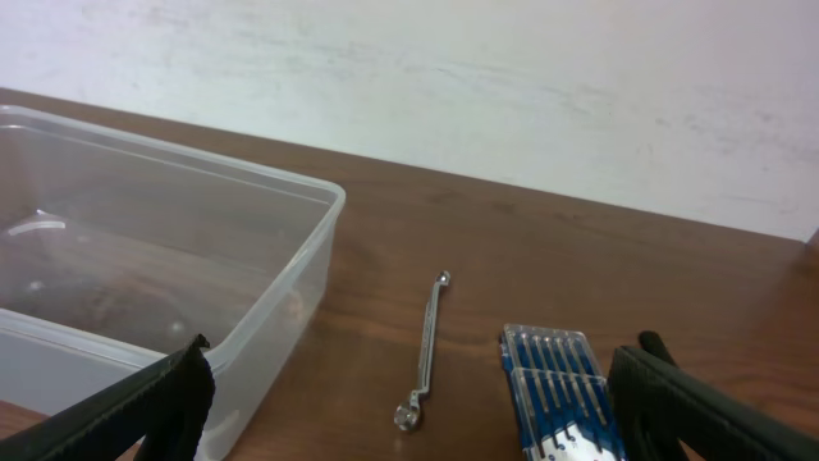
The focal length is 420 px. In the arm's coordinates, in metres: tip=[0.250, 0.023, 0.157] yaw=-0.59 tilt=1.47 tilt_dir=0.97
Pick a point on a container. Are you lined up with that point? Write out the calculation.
Container: pixel (166, 237)
Going straight down, the gripper lands: below the picture
Offset right in the picture ~ -0.205 m
Offset up in the picture ~ 0.260 m
Picture right, in the arm's axes = (cos(yaw), sin(yaw)) = (cos(-0.59), sin(-0.59)) = (0.831, -0.556)
Picture up, in the arm's axes = (-sin(yaw), cos(yaw)) = (0.556, 0.831)
Move = offset right * picture right + offset up * picture up = -0.205 * (0.831, -0.556) + 0.260 * (0.556, 0.831) = (-0.026, 0.330) m
New position = tip + move = (0.250, 0.023) + (-0.026, 0.330) = (0.224, 0.353) m
Distance to move = sqrt((-0.026)**2 + 0.330**2) = 0.331 m
Lined up (within 0.02 m)? 0.331 >= 0.02, so no
